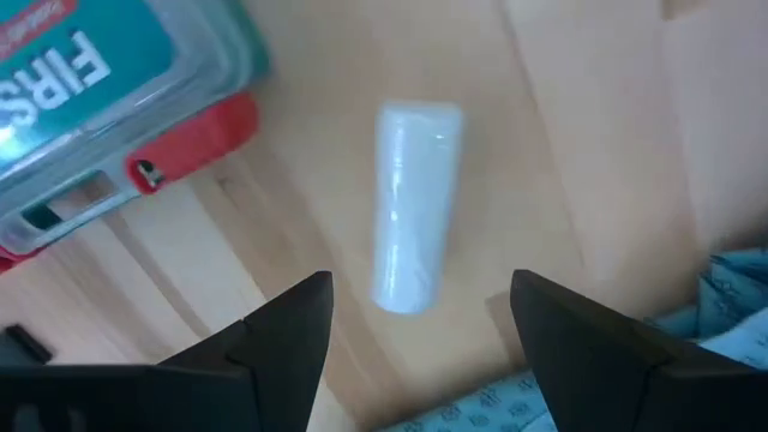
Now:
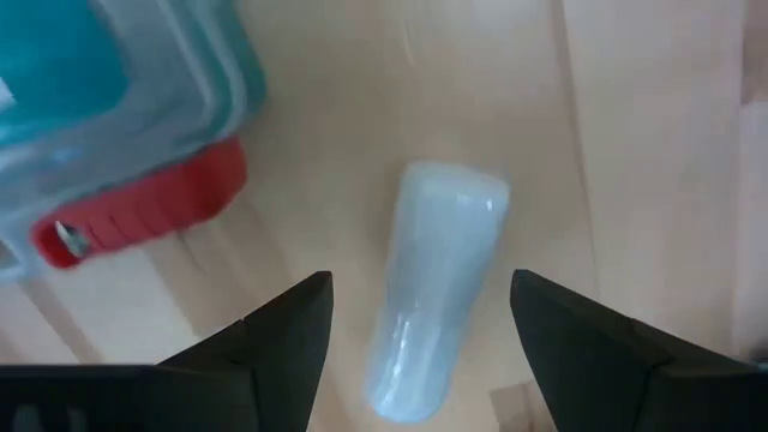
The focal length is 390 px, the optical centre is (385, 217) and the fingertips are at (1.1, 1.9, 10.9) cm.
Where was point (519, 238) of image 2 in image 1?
[485, 159]
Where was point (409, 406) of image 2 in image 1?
[410, 302]
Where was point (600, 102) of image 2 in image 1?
[538, 34]
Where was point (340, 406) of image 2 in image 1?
[358, 310]
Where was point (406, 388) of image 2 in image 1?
[404, 288]
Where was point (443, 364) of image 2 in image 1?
[431, 265]
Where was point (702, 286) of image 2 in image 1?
[659, 193]
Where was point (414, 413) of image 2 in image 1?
[414, 307]
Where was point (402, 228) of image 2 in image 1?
[383, 160]
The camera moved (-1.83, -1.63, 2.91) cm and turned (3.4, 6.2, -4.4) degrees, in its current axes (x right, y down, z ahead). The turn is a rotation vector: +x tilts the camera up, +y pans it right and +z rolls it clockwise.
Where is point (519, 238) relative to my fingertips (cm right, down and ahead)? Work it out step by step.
Same point in image 1: (485, 159)
Lens distortion: small
With the camera's turn undone = (485, 159) rotated by (-3.4, -6.2, 4.4) degrees = (444, 189)
Parallax in x = 444 - 519 = -75 px
Pixels from centre = 444 - 385 = 59 px
Depth = (focal length * move right - pixels from centre * move ahead) / parallax = (390 * (-1.83) - 59 * 2.91) / (-75) = (-713.7 - 171.69) / (-75) = -885.39 / (-75) = 11.8 cm
Right of the camera = (x - centre x) * depth / focal length = (519 - 385) * 11.8 / 390 = 4.1 cm
Down from the camera = (y - centre y) * depth / focal length = (238 - 217) * 11.8 / 390 = 0.6 cm
From the fingertips = (right, down, depth) - fingertips = (4.1, 0.6, 11.8) - (1.1, 1.9, 10.9) = (3.0, -1.3, 0.9) cm
Between the fingers? maybe
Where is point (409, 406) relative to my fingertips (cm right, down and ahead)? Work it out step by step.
Same point in image 1: (410, 302)
Lens distortion: small
With the camera's turn undone = (410, 302) rotated by (-3.4, -6.2, 4.4) degrees = (360, 327)
Parallax in y = 327 - 406 = -79 px
Pixels from centre = 327 - 217 = 110 px
Depth = (focal length * move down - pixels from centre * move ahead) / parallax = (390 * (-1.63) - 110 * 2.91) / (-79) = (-635.7 - 320.1) / (-79) = -955.8 / (-79) = 12.1 cm
Right of the camera = (x - centre x) * depth / focal length = (409 - 385) * 12.1 / 390 = 0.7 cm
Down from the camera = (y - centre y) * depth / focal length = (406 - 217) * 12.1 / 390 = 5.9 cm
From the fingertips = (right, down, depth) - fingertips = (0.7, 5.9, 12.1) - (1.1, 1.9, 10.9) = (-0.4, 4.0, 1.2) cm
Between the fingers? no
